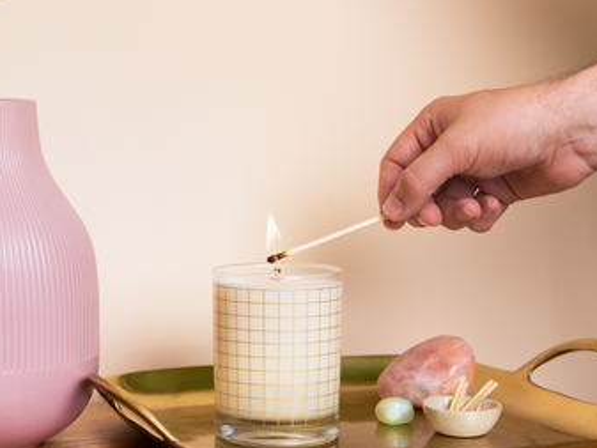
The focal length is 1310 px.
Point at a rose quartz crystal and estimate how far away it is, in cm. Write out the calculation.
Pixel: (427, 370)
Opposite edges: (378, 390), (472, 353)
Size in pixels = sqrt((472 - 378)**2 + (390 - 353)**2) = 101 px
Actual size ~ 6.6 cm
Depth = focal length * actual size / size in pixels = 1310 * 6.6 / 101 = 85.6 cm
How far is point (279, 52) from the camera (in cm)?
98.6
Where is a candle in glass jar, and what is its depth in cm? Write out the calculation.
Pixel: (277, 346)
Opposite edges: (273, 434), (280, 266)
Size in pixels = sqrt((280 - 273)**2 + (434 - 266)**2) = 168 px
Actual size ~ 9.7 cm
Depth = focal length * actual size / size in pixels = 1310 * 9.7 / 168 = 75.6 cm
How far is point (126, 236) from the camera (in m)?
0.952
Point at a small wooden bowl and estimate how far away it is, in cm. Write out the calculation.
Pixel: (461, 417)
Opposite edges: (426, 415), (498, 420)
Size in pixels = sqrt((498 - 426)**2 + (420 - 415)**2) = 72 px
Actual size ~ 4.4 cm
Depth = focal length * actual size / size in pixels = 1310 * 4.4 / 72 = 80.1 cm
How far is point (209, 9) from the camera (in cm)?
96.5
